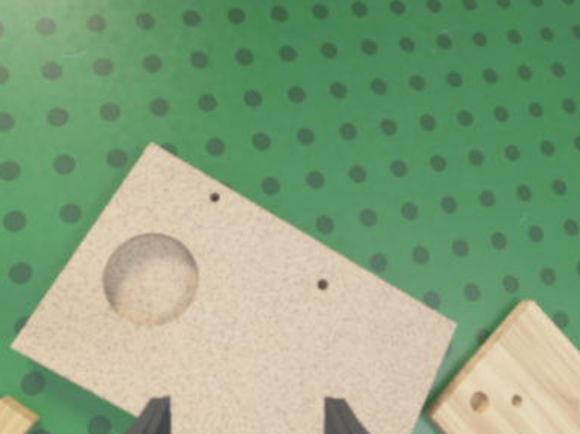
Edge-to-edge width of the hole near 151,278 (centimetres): 5
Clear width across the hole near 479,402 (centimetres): 1
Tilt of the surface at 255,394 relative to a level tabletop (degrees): 0
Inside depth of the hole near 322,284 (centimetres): 1
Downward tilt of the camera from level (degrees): 70
